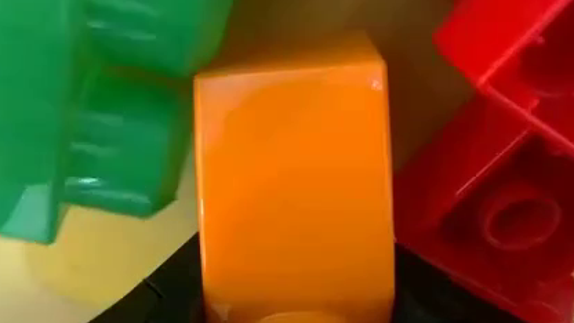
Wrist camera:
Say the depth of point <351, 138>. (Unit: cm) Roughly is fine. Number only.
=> 7
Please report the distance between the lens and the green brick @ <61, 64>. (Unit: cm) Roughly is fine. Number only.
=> 6
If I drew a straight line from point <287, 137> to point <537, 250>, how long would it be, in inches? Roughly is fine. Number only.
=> 2
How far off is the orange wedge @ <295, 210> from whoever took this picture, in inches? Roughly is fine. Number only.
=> 3
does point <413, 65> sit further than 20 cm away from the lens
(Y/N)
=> N.
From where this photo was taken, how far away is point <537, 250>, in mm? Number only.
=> 93
